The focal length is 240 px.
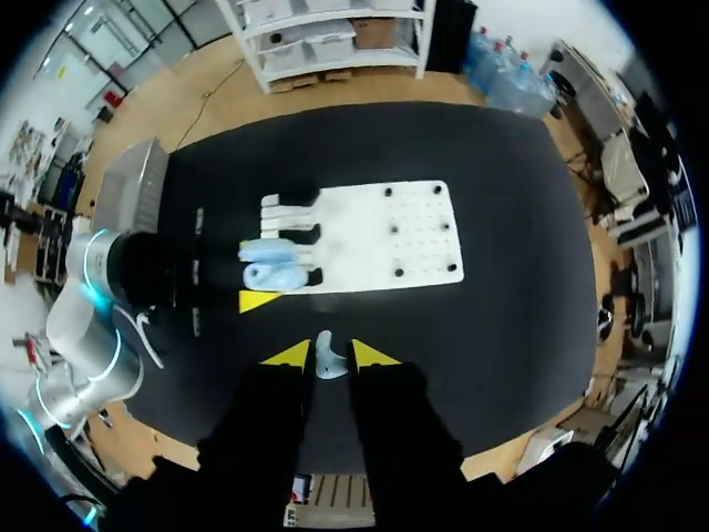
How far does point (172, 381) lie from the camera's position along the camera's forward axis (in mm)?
322

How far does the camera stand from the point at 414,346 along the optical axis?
30.5 cm

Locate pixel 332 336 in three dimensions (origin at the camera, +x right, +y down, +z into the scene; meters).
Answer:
(-0.011, 0.110, 0.319)

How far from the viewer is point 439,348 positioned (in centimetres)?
30.1

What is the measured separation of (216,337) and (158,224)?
274 mm

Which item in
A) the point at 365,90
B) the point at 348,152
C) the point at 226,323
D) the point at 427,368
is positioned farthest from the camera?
the point at 365,90

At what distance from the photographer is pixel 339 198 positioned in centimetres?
34.4

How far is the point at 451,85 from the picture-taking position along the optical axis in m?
1.221

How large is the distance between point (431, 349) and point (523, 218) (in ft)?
0.914

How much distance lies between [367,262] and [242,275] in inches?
7.61

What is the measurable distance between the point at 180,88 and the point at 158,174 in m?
2.395

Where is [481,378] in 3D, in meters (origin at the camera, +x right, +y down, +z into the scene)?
(0.221, 0.188, 0.283)

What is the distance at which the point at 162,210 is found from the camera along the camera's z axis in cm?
38.6

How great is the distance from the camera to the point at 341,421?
294 mm

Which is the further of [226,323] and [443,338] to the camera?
[226,323]

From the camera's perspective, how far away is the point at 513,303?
0.976ft

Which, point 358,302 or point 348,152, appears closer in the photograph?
point 358,302
